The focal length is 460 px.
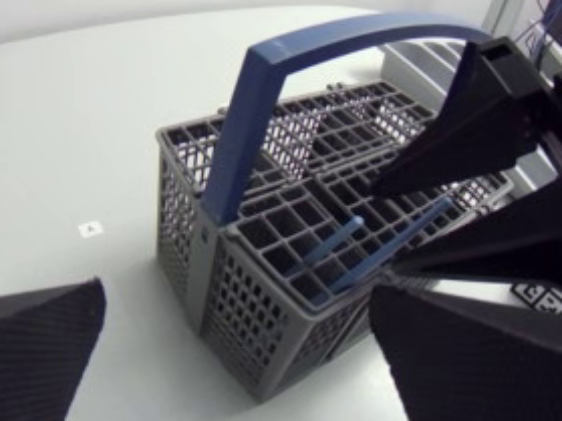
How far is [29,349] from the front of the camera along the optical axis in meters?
0.068

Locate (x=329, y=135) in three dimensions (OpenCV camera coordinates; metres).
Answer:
(0.033, -0.050, 0.304)

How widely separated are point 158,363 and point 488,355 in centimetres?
25.8

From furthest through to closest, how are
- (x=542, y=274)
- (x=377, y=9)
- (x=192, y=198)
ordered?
1. (x=377, y=9)
2. (x=192, y=198)
3. (x=542, y=274)

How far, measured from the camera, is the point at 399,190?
8.12 inches

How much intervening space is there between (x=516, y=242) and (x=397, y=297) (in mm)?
76

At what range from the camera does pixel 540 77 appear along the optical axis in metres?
0.182

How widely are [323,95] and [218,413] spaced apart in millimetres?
237

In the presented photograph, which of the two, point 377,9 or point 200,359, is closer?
point 200,359

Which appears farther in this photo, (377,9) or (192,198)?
(377,9)

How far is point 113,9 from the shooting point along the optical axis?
612mm

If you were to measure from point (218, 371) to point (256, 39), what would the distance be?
520mm

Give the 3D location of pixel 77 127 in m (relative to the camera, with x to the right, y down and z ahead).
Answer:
(-0.206, -0.083, 0.427)

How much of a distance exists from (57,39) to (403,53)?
0.513m

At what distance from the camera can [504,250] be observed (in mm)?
159

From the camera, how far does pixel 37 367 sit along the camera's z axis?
0.231 feet

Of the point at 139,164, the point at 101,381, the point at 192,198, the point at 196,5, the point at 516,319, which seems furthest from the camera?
the point at 196,5

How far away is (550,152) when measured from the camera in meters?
0.176

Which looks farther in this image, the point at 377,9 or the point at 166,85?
the point at 377,9

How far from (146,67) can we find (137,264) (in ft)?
1.001

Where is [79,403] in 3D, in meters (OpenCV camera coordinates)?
(-0.123, 0.124, 0.249)

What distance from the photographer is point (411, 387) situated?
0.298 ft

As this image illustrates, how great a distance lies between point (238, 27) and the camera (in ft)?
2.229
